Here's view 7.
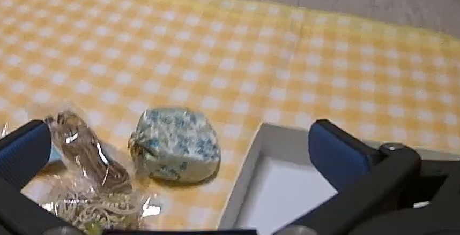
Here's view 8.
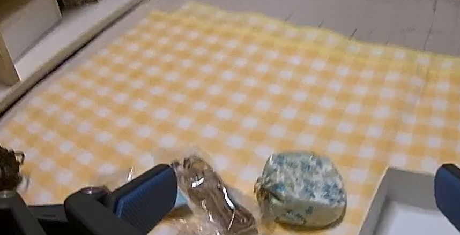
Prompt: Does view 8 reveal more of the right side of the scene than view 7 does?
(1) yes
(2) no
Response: 2

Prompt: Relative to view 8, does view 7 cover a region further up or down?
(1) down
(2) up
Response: 1

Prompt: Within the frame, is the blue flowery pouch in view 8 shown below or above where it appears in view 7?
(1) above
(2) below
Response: 2

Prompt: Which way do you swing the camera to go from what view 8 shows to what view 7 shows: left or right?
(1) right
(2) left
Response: 1

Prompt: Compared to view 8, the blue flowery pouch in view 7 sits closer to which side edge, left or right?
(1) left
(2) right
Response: 1

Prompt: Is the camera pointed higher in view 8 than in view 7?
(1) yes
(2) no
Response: 1

